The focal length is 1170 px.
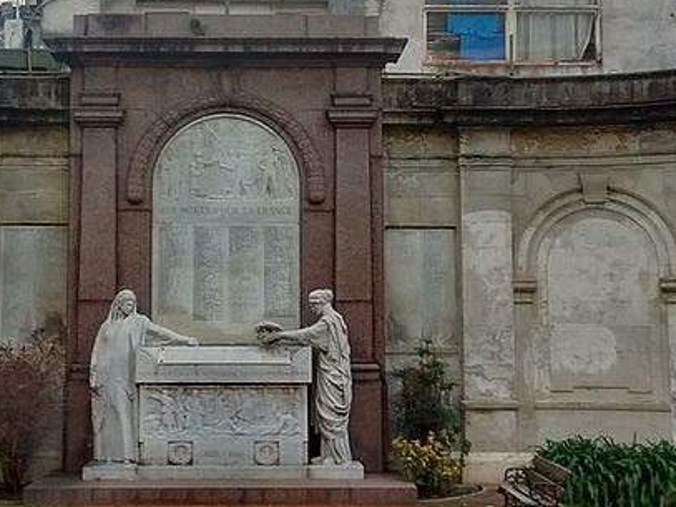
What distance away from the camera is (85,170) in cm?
1387

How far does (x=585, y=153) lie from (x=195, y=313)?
531 centimetres

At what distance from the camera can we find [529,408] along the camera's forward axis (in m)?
14.7

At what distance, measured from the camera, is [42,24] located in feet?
58.2

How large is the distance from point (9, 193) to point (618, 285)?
303 inches

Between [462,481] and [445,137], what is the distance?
4.25 meters

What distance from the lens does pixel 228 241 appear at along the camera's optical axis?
45.8 ft

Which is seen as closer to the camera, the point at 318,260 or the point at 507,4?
the point at 318,260

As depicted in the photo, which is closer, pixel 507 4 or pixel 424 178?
pixel 424 178

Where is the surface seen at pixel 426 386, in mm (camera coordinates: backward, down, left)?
(-14194, 1590, -1050)

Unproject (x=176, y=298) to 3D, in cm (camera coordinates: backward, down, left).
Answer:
(-1387, 53, 192)

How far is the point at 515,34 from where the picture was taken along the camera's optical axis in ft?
59.4

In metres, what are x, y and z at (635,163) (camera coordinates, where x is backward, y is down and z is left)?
(-14.87, -1.13, -3.71)

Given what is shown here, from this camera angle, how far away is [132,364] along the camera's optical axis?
509 inches

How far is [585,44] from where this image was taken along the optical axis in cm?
1830

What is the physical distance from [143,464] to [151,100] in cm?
432

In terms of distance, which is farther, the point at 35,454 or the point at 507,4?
the point at 507,4

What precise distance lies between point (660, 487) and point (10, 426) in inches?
278

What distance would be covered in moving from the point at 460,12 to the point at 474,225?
15.8 ft

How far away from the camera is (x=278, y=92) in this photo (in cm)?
1412

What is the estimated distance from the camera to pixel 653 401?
1459 centimetres
